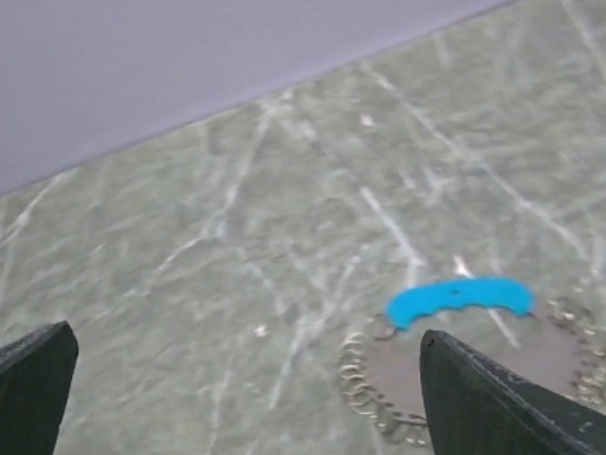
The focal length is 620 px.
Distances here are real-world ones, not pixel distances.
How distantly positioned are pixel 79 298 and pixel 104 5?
26.7cm

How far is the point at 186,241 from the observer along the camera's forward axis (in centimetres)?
58.2

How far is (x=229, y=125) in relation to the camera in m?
0.666

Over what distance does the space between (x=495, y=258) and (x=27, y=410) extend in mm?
466

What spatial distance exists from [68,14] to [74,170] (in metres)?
0.172

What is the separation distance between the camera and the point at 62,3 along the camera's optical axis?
54.1 centimetres

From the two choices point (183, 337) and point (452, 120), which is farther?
point (452, 120)

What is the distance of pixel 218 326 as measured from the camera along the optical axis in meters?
0.524

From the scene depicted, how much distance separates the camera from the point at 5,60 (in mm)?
555

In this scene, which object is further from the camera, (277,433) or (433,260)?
(433,260)

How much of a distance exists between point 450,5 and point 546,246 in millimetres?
323

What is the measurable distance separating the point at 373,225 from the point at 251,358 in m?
0.165

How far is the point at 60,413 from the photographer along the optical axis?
0.137 meters

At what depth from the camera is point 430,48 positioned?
0.695 metres

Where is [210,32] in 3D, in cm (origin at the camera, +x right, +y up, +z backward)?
(-9.3, 19.3, -62.1)

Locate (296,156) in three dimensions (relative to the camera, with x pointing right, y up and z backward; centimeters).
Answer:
(-0.7, 7.0, -62.7)

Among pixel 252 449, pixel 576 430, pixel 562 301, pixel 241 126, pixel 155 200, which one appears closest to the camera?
pixel 576 430

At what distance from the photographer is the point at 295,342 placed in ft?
1.660

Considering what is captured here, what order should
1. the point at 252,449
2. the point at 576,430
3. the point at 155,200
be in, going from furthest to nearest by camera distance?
the point at 155,200, the point at 252,449, the point at 576,430

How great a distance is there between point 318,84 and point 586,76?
0.270 m

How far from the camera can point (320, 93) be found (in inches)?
26.57

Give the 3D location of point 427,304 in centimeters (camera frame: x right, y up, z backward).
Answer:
(10.2, -6.4, -51.1)

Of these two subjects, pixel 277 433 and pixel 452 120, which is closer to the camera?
pixel 277 433
